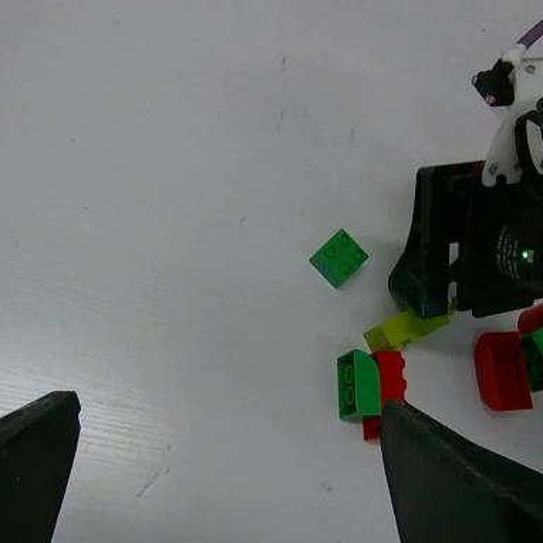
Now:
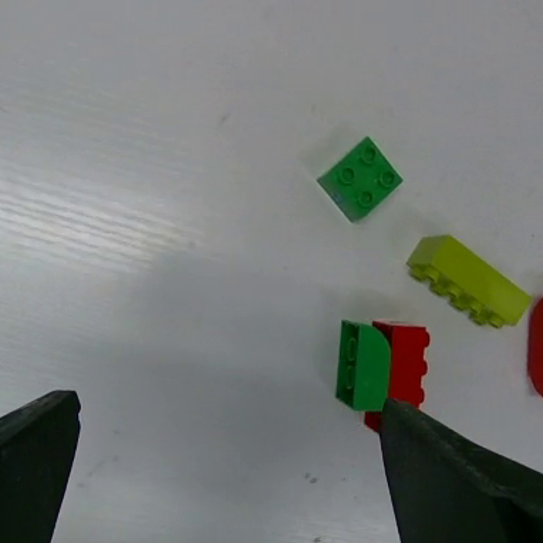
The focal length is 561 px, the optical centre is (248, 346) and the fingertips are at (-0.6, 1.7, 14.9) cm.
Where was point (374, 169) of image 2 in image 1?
[349, 248]
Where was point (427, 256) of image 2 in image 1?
[393, 307]
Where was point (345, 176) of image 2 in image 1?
[330, 252]
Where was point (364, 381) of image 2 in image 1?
[363, 393]
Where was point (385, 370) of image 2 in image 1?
[377, 385]
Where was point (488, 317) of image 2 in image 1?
[444, 351]
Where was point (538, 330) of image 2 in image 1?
[481, 361]
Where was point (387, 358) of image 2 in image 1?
[377, 376]
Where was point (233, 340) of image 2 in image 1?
[257, 373]
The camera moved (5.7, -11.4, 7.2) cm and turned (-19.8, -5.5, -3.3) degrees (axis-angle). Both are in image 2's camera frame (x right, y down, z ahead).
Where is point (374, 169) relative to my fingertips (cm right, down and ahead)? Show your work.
Same point in image 1: (349, 248)
Lens distortion: small
With the camera's turn undone = (349, 248) rotated by (19.8, 5.5, 3.3) degrees = (437, 29)
Parallax in y = 29 - 169 = -140 px
Pixels from centre = 29 - 346 = -317 px
Depth = (focal length × move down - pixels from centre × move ahead) / parallax = (561 × (-11.4) - (-317) × 7.2) / (-140) = (-6395.4 - (-2282.4)) / (-140) = -4113 / (-140) = 29.4 cm
Right of the camera = (x - centre x) × depth / focal length = (374 - 248) × 29.4 / 561 = 6.6 cm
Down from the camera = (y - centre y) × depth / focal length = (169 - 346) × 29.4 / 561 = -9.3 cm
Offset = (right, down, depth) - fingertips = (6.6, -9.3, 29.4) - (-0.6, 1.7, 14.9) = (7.2, -11.0, 14.5) cm
Between the fingers? no
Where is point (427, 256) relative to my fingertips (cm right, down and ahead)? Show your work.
Same point in image 1: (393, 307)
Lens distortion: small
With the camera's turn undone = (393, 307) rotated by (19.8, 5.5, 3.3) degrees = (477, 106)
Parallax in y = 106 - 256 = -150 px
Pixels from centre = 106 - 346 = -240 px
Depth = (focal length × move down - pixels from centre × move ahead) / parallax = (561 × (-11.4) - (-240) × 7.2) / (-150) = (-6395.4 - (-1728)) / (-150) = -4667.4 / (-150) = 31.1 cm
Right of the camera = (x - centre x) × depth / focal length = (427 - 248) × 31.1 / 561 = 9.9 cm
Down from the camera = (y - centre y) × depth / focal length = (256 - 346) × 31.1 / 561 = -5.0 cm
Offset = (right, down, depth) - fingertips = (9.9, -5.0, 31.1) - (-0.6, 1.7, 14.9) = (10.5, -6.7, 16.2) cm
Between the fingers? no
